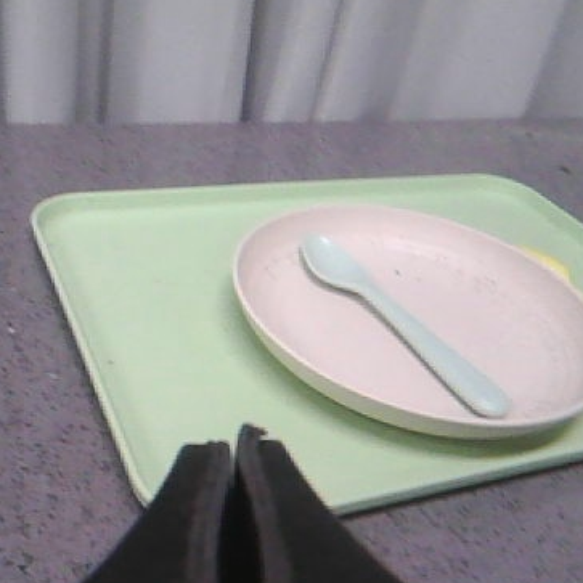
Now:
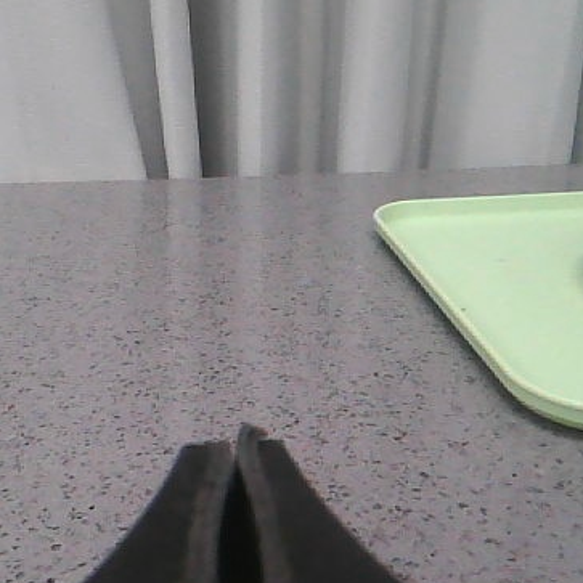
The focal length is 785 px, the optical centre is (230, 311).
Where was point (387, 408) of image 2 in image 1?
[17, 520]
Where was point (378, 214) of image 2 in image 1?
[36, 216]
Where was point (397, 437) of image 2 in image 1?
[22, 565]
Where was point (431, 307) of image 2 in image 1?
[79, 356]
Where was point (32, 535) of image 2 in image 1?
out of view
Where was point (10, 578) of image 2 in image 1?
out of view
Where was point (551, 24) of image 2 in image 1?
out of view
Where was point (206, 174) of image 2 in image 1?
out of view
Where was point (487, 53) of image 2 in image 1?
[162, 5]
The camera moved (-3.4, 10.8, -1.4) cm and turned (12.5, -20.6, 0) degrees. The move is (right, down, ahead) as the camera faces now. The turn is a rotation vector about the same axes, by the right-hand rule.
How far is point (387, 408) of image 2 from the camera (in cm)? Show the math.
Same point in image 1: (17, 520)
Lens distortion: small
Without the rotation = (17, 520) rotated by (-12.5, 20.6, 0) degrees = (300, 709)
Shift in y = 709 - 408 = 301 px
Pixels from centre = 709 - 311 = 398 px
Depth = (focal length * move down - pixels from centre * move ahead) / shift = (785 * 10.8 - 398 * (-1.4)) / 301 = (8478 - (-557.2)) / 301 = 9035.2 / 301 = 30.0 cm
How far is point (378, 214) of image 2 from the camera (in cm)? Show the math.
Same point in image 1: (36, 216)
Lens distortion: small
Without the rotation = (36, 216) rotated by (-12.5, 20.6, 0) degrees = (324, 390)
Shift in y = 390 - 214 = 176 px
Pixels from centre = 390 - 311 = 79 px
Depth = (focal length * move down - pixels from centre * move ahead) / shift = (785 * 10.8 - 79 * (-1.4)) / 176 = (8478 - (-110.6)) / 176 = 8588.6 / 176 = 48.8 cm
